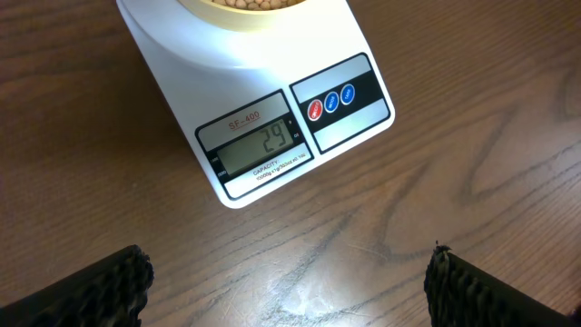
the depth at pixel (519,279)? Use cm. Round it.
Somewhere near 27 cm.
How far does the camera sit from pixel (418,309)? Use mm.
Maybe 245 mm.
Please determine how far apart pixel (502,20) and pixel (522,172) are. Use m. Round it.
I get 0.15 m.
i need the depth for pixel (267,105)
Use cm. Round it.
21 cm.
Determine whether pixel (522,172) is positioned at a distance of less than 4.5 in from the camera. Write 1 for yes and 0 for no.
0
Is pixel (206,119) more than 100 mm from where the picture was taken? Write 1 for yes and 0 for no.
1
